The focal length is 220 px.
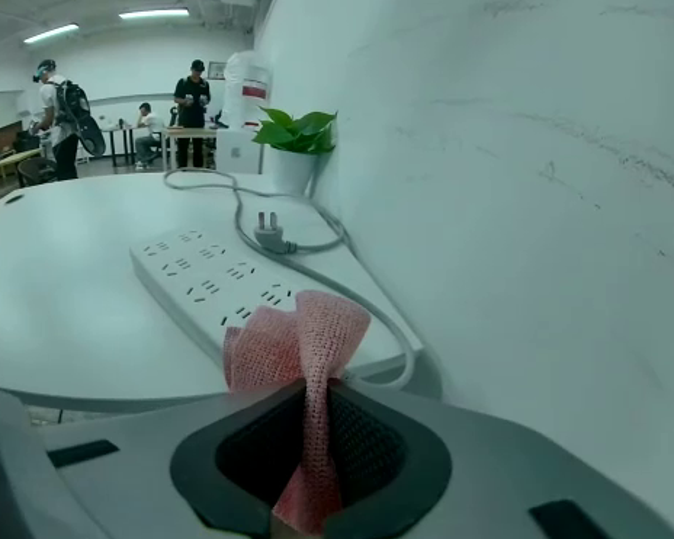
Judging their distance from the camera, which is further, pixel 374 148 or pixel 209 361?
pixel 374 148

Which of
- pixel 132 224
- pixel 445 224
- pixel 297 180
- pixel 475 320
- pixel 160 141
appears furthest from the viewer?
pixel 160 141

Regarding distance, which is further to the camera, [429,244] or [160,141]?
[160,141]

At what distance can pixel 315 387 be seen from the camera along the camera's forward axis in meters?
0.098

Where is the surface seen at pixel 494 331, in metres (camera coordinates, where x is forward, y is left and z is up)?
(0.151, -0.124, -0.049)

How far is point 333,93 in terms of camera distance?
14.83 inches

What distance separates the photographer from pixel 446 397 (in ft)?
0.618

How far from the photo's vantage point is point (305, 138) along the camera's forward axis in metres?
0.378

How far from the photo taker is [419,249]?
0.224 m

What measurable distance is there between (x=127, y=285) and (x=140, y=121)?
4298 millimetres

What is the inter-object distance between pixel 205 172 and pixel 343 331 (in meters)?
0.601

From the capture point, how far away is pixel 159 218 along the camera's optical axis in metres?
0.277

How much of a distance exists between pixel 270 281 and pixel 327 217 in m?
0.246

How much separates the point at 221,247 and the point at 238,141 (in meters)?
1.276

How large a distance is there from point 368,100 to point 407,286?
0.895 feet

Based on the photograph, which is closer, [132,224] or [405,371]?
[405,371]

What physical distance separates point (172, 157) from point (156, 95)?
86.09 inches

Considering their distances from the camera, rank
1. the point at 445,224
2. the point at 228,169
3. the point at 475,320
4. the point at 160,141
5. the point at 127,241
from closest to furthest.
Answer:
the point at 475,320
the point at 445,224
the point at 127,241
the point at 228,169
the point at 160,141

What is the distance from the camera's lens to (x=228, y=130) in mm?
1091

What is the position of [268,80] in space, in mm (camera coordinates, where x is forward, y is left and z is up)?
(1002, 380, 1082)

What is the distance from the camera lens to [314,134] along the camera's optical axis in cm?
37.3

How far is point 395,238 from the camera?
0.255m

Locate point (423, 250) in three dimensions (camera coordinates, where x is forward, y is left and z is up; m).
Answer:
(0.219, -0.088, 0.019)
